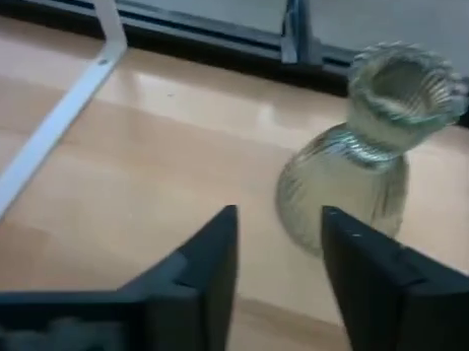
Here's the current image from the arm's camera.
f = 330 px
If you want to line up with the black frame rail, is it a left or a right move? Answer: Left
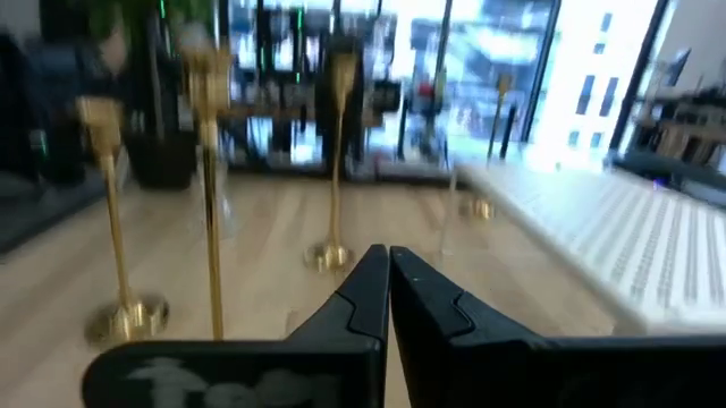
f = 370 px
If you want to line up with the tall brass holder seen at 127,321, is it a left or a right move? Answer: Left
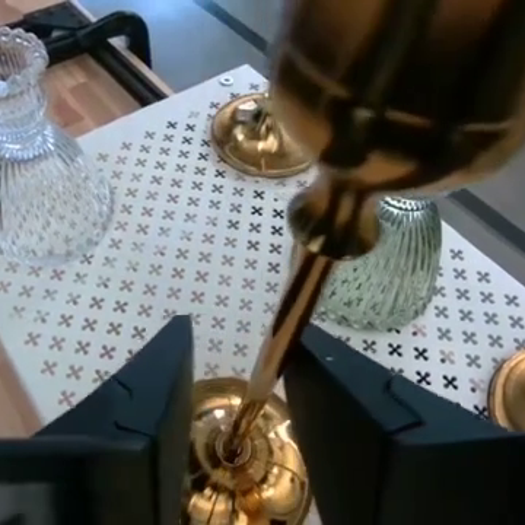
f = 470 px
If you want to line up with the tall brass candlestick seen at 419,82, is it a left or a right move? Answer: Right
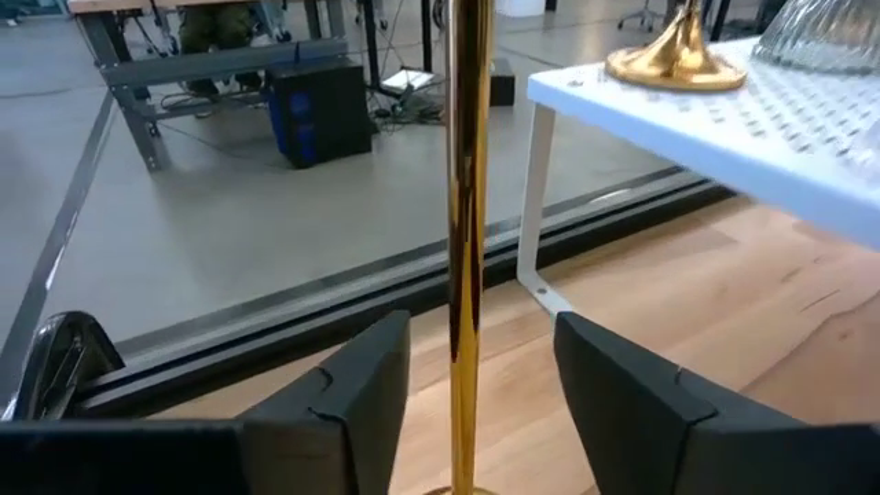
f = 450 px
If you want to line up with the tall brass holder seen at 674,63, is it a left or a right move? Answer: Right
